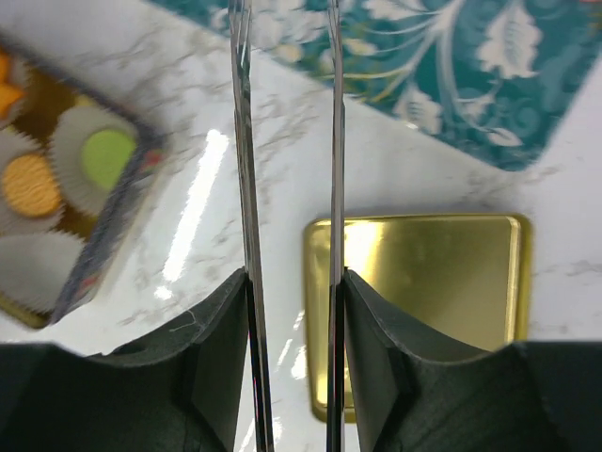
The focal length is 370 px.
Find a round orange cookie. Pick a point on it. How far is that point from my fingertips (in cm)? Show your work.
Where the fingertips would meet: pixel (294, 278), depth ~ 14.9 cm
Round orange cookie: pixel (30, 188), depth ~ 28.2 cm
Forward = object depth - fingertip depth = 28.2 - 14.9 = 13.3 cm
Right of the fingertips ~ -20.6 cm
Down from the fingertips ~ -5.0 cm
Distance = sqrt(forward**2 + right**2 + down**2) = sqrt(13.3**2 + (-20.6)**2 + (-5.0)**2) = 25.0 cm
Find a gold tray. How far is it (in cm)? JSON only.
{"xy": [456, 270], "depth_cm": 29.6}
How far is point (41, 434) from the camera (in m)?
0.04
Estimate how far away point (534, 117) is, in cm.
27.1
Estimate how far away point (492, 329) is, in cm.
30.3
